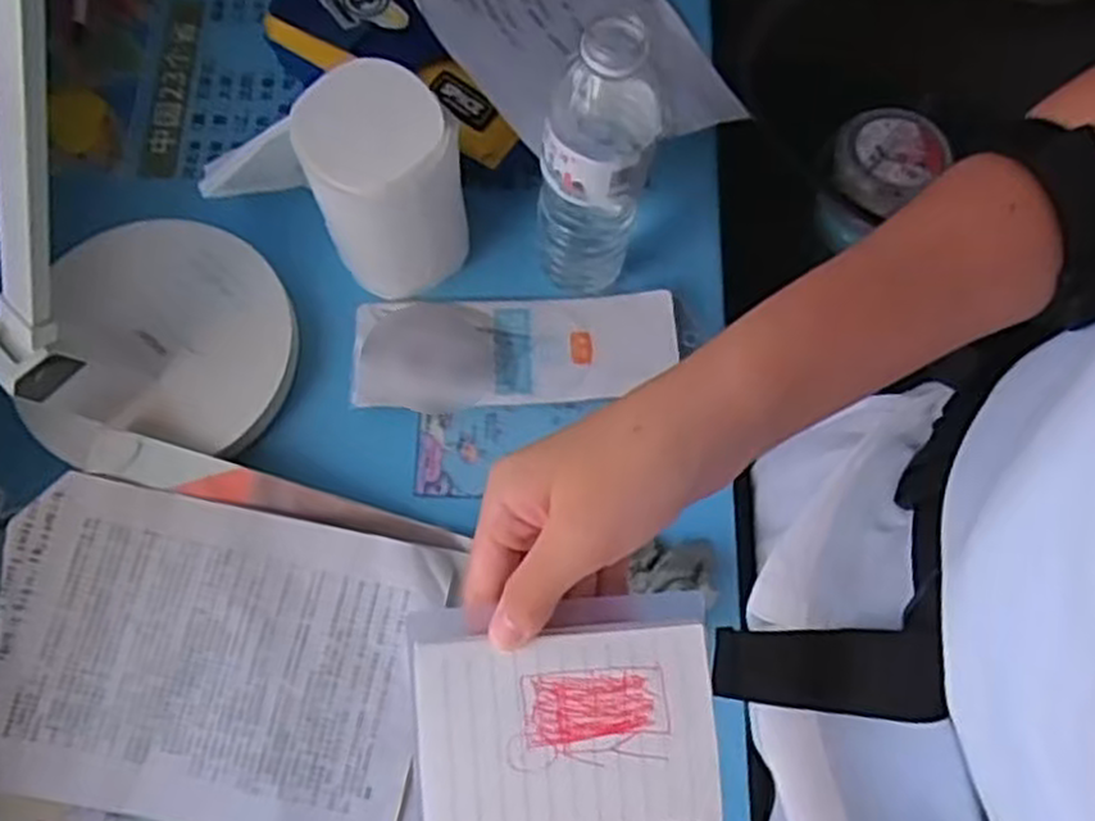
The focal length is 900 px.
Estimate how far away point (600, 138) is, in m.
0.499
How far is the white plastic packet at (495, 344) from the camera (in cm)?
59.9
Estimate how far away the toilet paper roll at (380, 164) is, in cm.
56.1
